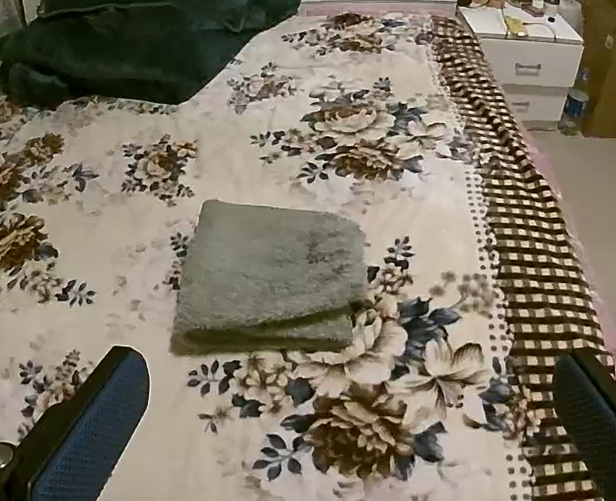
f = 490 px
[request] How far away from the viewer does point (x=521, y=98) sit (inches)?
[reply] ~67 in
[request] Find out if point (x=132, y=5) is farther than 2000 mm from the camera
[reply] no
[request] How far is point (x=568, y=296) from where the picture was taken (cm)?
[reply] ~76 cm
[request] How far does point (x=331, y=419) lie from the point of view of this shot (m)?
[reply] ~0.68 m
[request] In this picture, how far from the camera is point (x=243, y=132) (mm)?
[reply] ~1131 mm
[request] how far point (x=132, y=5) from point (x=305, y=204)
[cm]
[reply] ~88 cm
